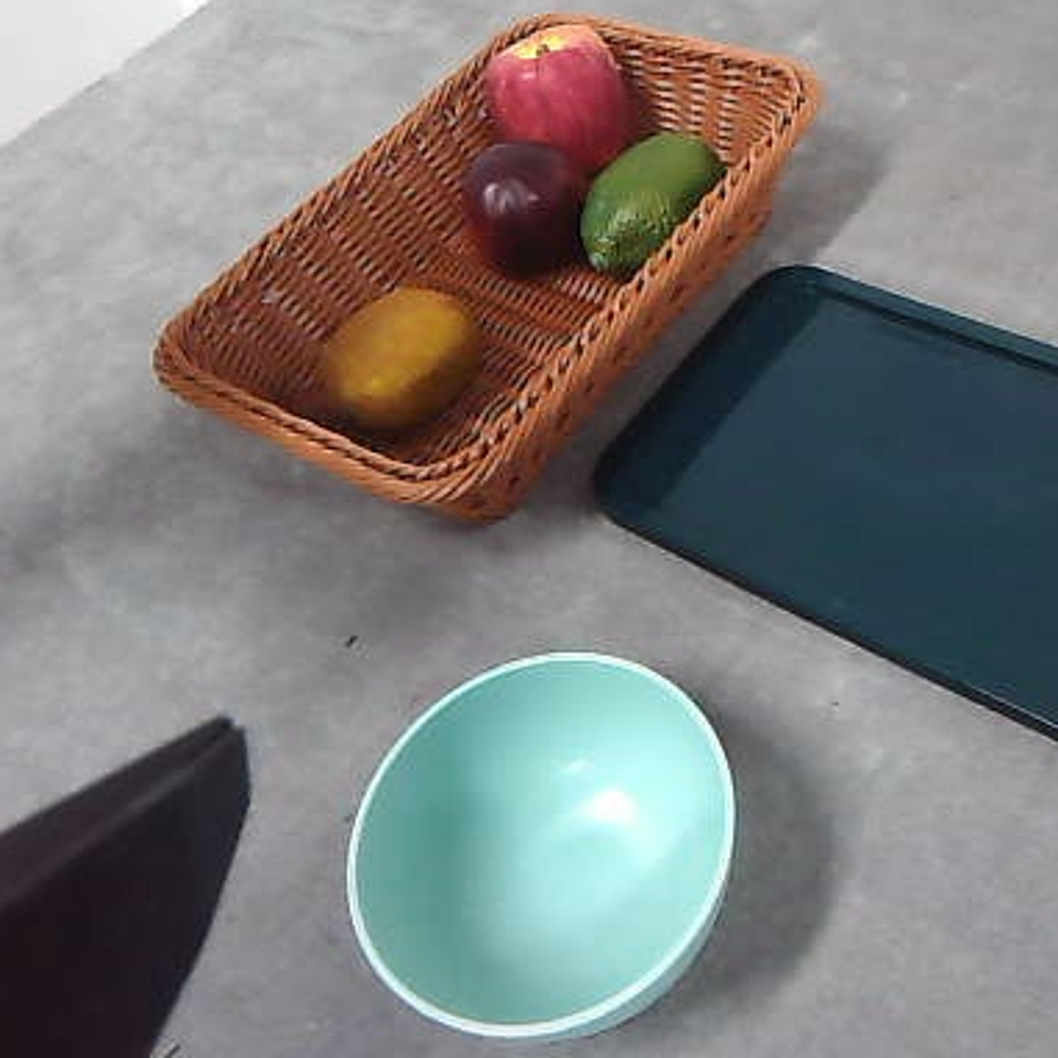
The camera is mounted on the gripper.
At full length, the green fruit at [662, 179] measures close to 7.4 centimeters.
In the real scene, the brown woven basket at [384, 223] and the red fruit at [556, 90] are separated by 10.7 centimeters, point to point.
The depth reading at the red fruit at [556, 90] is 60.4 centimeters.
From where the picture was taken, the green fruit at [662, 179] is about 56.4 centimeters away.
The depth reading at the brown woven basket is 61.6 centimeters.
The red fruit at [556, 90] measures 6.7 centimeters across.
